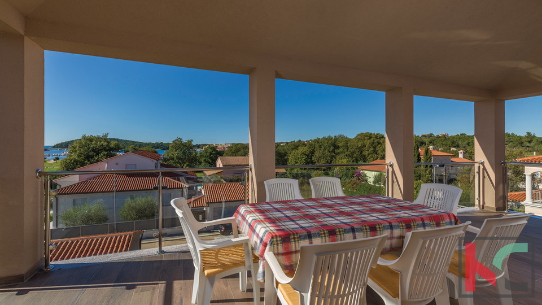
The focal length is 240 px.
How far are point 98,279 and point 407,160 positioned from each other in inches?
181

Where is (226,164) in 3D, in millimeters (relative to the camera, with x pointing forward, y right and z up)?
(3822, -698, -191)

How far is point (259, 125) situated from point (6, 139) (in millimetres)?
2539

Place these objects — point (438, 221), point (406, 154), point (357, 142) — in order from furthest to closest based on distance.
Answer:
1. point (357, 142)
2. point (406, 154)
3. point (438, 221)

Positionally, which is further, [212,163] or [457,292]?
[212,163]

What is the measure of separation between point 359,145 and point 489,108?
41.8 ft

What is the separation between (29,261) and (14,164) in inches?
37.0

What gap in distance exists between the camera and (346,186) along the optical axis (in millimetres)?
3701

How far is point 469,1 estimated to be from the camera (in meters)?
2.80

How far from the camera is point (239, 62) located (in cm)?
320

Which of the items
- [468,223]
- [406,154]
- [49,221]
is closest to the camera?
[468,223]

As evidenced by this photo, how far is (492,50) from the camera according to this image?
3.72 metres

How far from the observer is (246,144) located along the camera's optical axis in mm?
3963

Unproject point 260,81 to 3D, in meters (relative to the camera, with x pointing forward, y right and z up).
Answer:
(3.31, -0.14, 0.97)

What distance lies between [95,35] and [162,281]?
2.61 m

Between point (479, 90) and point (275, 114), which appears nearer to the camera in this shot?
point (275, 114)

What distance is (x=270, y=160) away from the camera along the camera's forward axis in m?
3.39

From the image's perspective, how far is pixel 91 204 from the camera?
2596 millimetres

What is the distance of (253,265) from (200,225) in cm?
65

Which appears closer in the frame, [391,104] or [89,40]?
[89,40]

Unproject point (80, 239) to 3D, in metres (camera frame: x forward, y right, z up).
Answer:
(2.57, -2.02, -0.92)

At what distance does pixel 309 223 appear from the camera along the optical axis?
167 cm

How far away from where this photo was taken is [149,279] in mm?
2270
